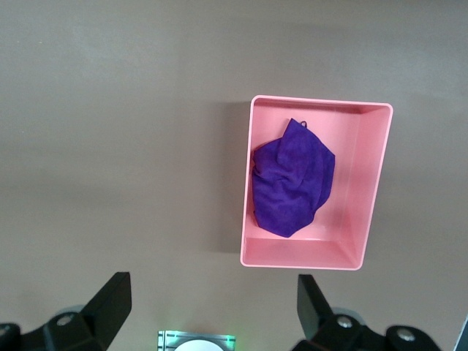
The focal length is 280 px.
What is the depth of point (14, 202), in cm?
61.3
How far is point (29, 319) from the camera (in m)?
0.696
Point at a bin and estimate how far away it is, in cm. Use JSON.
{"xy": [314, 256], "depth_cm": 59.2}
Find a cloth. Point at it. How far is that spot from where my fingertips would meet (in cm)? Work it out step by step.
Where the fingertips would meet: pixel (217, 279), depth ≈ 16.4 cm
Cloth: pixel (292, 187), depth ≈ 59.3 cm
Ahead = object depth − fingertip depth = 59.3 − 16.4 = 42.9 cm
Right of the fingertips ≈ 12.9 cm
Down from the fingertips ≈ -3.7 cm
Total distance = √(ahead² + right² + down²) = √(42.9² + 12.9² + (-3.7)²) = 45.0 cm
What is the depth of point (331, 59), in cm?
54.5
